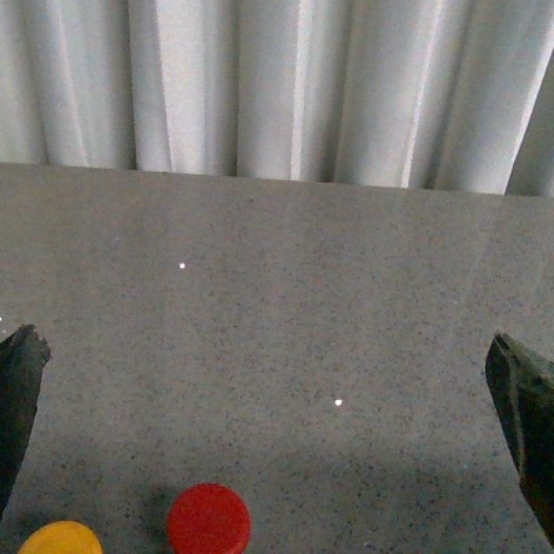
Operator: tcp to the red button at (211, 518) along the approach axis, how far
(Unit: mm) A rough figure will do. Just the number.
Robot: 70
Operator: Please state the horizontal and vertical adjustment that aligns the gripper's axis with the red button at (211, 518). (Unit: mm) A rough figure will do. Just the number. Use signs: + is left and up.
Robot: [8, -164]
